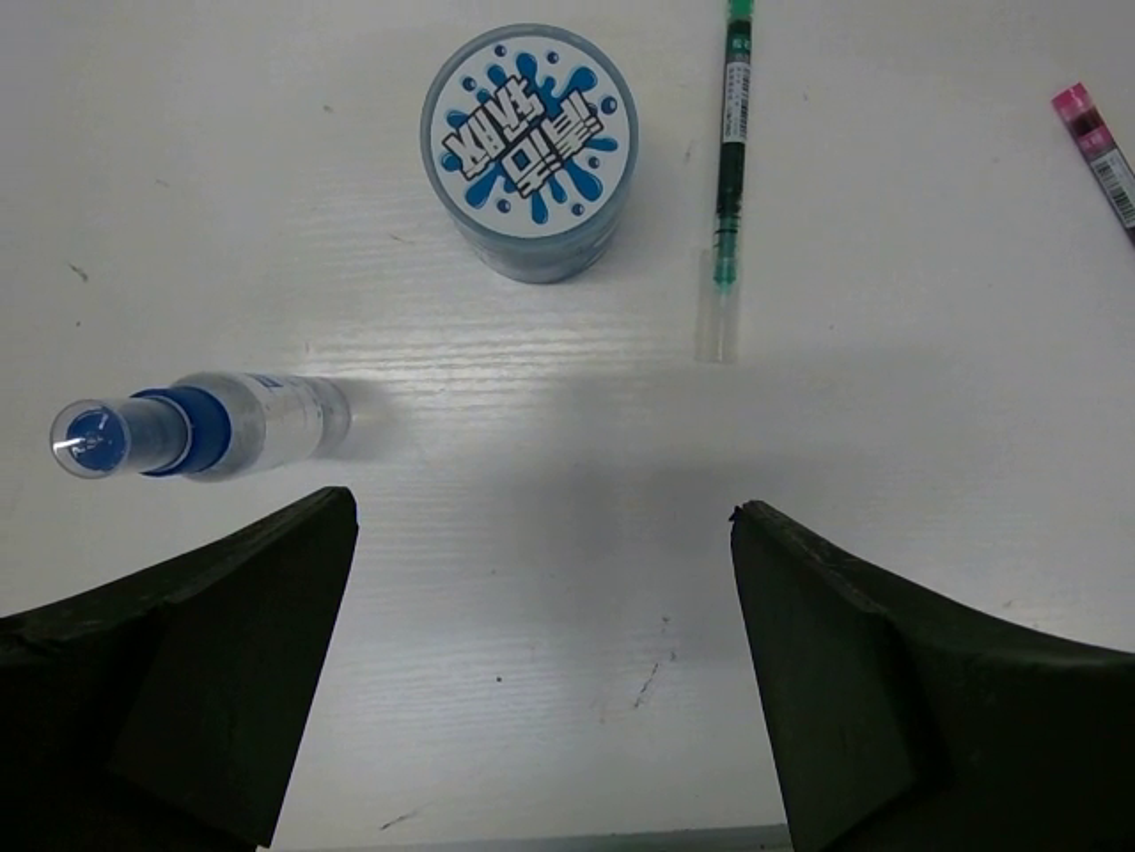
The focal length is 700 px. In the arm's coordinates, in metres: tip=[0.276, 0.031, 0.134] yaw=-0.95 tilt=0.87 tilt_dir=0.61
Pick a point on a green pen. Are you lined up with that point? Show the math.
Green pen: at (719, 284)
Going straight down, the gripper lands at: (551, 470)
Offset right in the picture ≈ 0.065 m
Offset up in the picture ≈ 0.073 m
Picture right, in the arm's axes = (cos(yaw), sin(yaw)) = (cos(-0.95), sin(-0.95)) = (0.582, -0.813)
Picture up, in the arm's axes = (-sin(yaw), cos(yaw)) = (0.813, 0.582)
Move = offset right × picture right + offset up × picture up = 0.065 × (0.582, -0.813) + 0.073 × (0.813, 0.582) = (0.097, -0.010) m
Target = tip + move = (0.276, 0.031) + (0.097, -0.010) = (0.373, 0.021) m
Length of the move = √(0.097² + (-0.010)²) = 0.098 m
Lined up (within 0.02 m)? 0.098 ≥ 0.02, so no
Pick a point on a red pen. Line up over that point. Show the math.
Red pen: at (1073, 105)
Going straight down, the gripper lands at: (551, 470)
Offset right in the picture ≈ 0.199 m
Offset up in the picture ≈ 0.141 m
Picture right, in the arm's axes = (cos(yaw), sin(yaw)) = (cos(-0.95), sin(-0.95)) = (0.582, -0.813)
Picture up, in the arm's axes = (-sin(yaw), cos(yaw)) = (0.813, 0.582)
Move = offset right × picture right + offset up × picture up = 0.199 × (0.582, -0.813) + 0.141 × (0.813, 0.582) = (0.230, -0.080) m
Target = tip + move = (0.276, 0.031) + (0.230, -0.080) = (0.506, -0.049) m
Length of the move = √(0.230² + (-0.080)²) = 0.244 m
Lined up already (within 0.02 m)? 0.244 ≥ 0.02, so no
